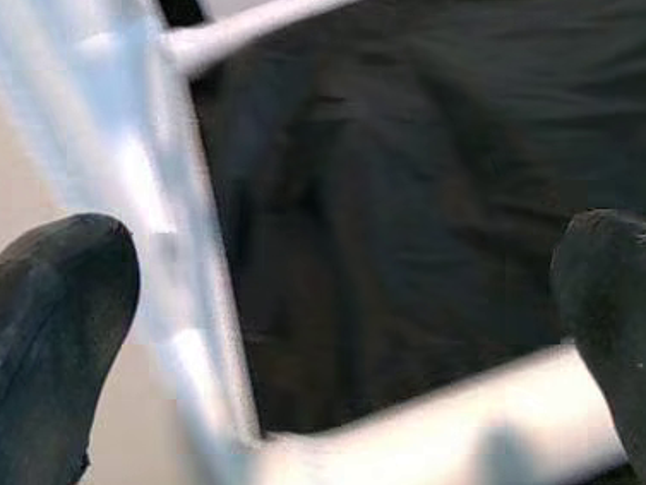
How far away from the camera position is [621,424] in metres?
0.09

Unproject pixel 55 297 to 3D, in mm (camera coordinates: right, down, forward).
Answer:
(-29, 6, 74)

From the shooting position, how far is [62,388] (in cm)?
7.4

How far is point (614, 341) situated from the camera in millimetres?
91

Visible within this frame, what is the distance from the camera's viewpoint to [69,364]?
0.252 ft

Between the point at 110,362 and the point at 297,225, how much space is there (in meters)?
0.27

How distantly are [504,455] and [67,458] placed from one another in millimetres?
168

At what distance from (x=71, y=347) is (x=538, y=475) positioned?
170 mm

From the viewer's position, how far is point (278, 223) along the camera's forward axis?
1.206 feet

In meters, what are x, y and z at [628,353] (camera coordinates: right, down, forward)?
(0.038, 0.014, 0.088)

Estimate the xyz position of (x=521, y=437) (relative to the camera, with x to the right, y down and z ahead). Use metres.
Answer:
(0.061, 0.060, 0.218)

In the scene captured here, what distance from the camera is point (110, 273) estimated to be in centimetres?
9.0

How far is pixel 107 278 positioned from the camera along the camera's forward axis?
89 mm

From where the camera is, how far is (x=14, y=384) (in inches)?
2.52

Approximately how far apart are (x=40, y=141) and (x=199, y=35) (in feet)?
1.46

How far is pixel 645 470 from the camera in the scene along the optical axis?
85mm

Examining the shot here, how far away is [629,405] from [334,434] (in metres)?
0.16

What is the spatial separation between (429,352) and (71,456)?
19.5 cm
